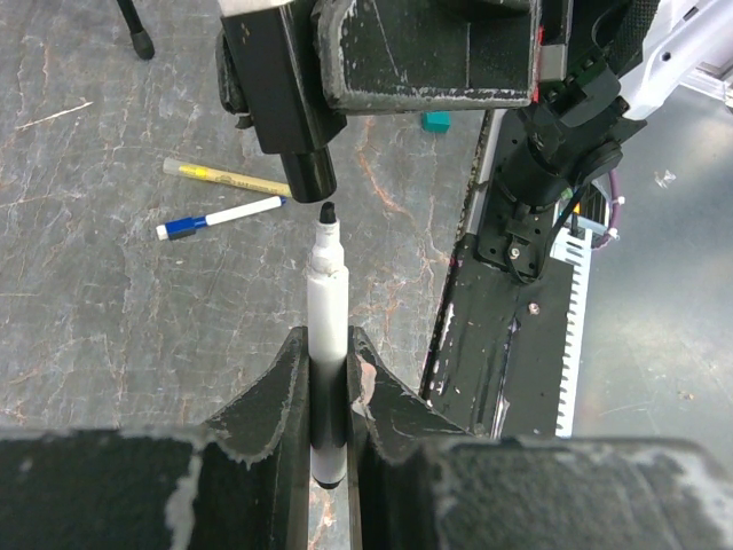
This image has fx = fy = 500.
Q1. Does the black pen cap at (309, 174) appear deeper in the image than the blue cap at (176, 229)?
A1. No

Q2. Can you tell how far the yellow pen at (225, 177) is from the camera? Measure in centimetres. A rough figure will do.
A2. 44

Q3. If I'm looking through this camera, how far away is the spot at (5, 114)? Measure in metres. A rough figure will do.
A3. 0.42

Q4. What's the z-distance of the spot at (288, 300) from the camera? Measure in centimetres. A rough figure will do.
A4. 42

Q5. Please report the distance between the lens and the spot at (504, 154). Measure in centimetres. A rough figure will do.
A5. 52

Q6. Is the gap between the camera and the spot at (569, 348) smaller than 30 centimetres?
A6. No

